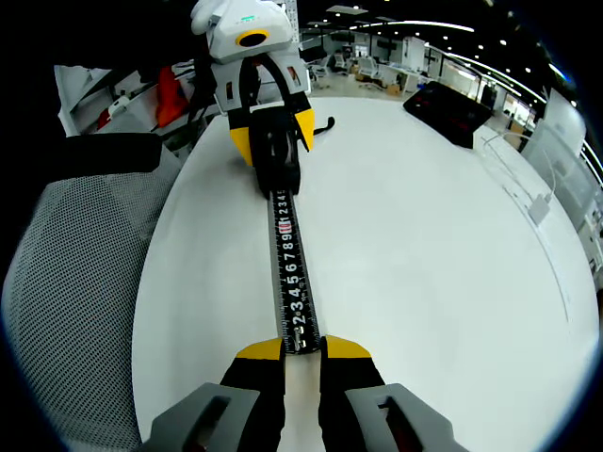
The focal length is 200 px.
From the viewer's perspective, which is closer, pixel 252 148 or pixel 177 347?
pixel 177 347

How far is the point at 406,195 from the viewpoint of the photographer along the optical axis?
200mm

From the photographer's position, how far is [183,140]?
1041 millimetres

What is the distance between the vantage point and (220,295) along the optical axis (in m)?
0.152

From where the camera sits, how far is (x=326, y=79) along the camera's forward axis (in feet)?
9.808

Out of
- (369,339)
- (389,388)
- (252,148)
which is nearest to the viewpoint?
(389,388)

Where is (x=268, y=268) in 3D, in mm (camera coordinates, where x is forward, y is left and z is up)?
(164, 30, -25)

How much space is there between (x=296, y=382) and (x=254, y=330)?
0.049 metres

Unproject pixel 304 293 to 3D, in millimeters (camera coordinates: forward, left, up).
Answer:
(138, -1, -39)

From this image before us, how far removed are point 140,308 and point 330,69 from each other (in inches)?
181.71

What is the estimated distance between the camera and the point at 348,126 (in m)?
0.319

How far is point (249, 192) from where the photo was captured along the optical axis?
224mm

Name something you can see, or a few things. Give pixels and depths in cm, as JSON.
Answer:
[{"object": "case", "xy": [278, 155], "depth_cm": 18.8}, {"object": "blade", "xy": [287, 273], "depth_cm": 14.9}]

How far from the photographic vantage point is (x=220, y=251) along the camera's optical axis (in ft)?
0.583

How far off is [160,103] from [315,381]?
1.480 metres

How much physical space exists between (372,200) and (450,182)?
5.30 inches

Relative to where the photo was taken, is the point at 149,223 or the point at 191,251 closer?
the point at 191,251

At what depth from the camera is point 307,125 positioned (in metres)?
0.197
